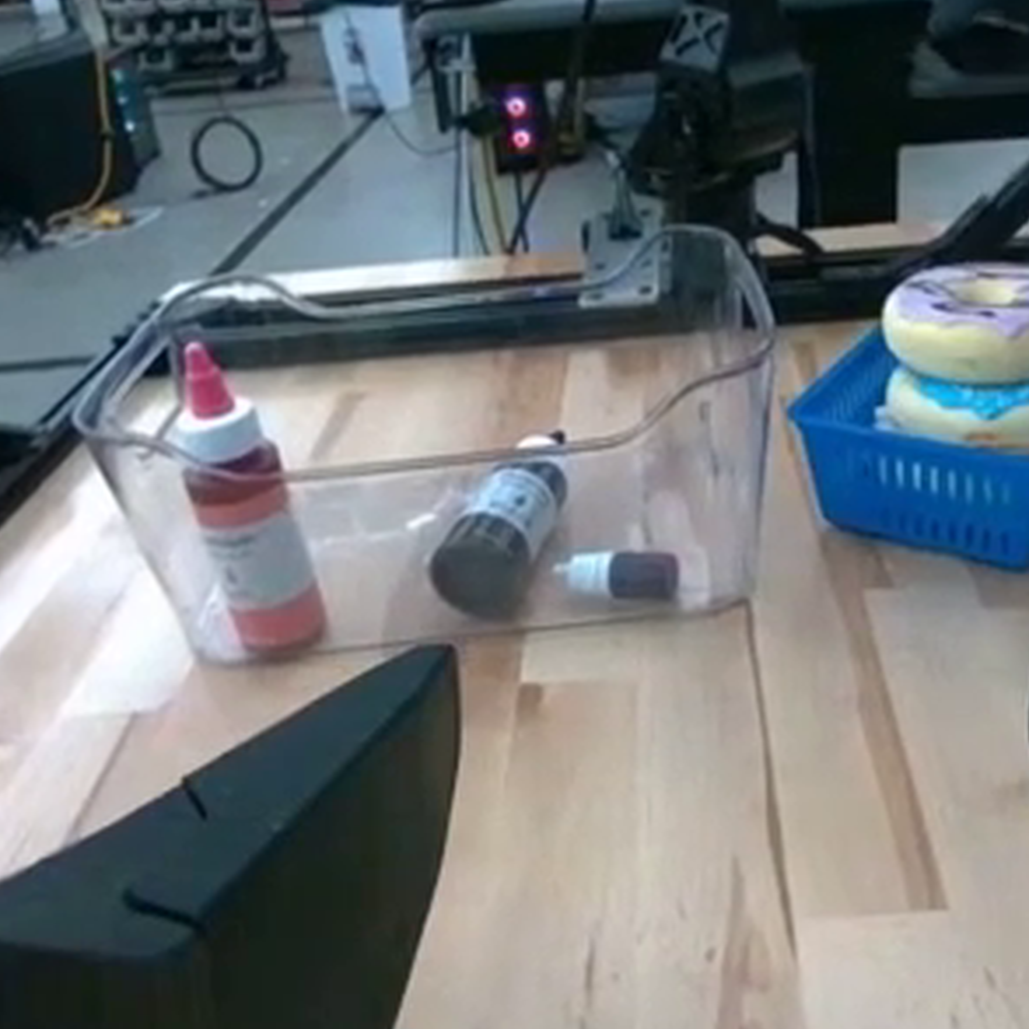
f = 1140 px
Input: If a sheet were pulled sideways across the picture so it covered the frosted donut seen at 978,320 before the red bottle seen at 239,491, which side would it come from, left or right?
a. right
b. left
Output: a
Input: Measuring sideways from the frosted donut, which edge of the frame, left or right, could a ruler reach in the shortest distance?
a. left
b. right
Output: b
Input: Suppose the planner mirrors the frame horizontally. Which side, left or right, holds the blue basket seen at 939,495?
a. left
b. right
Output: a
